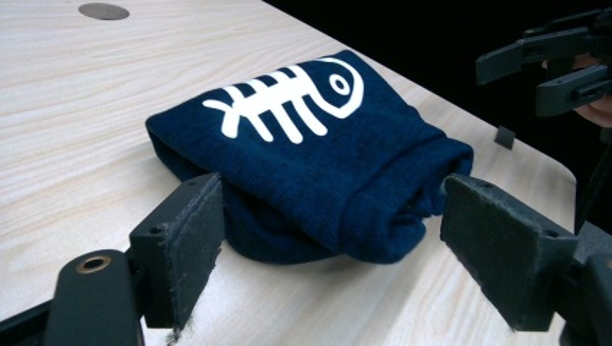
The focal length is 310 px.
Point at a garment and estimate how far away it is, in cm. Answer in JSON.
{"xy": [328, 154], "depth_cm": 20.8}
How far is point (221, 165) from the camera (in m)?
0.16
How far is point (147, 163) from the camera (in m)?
0.21
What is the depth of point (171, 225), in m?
0.07
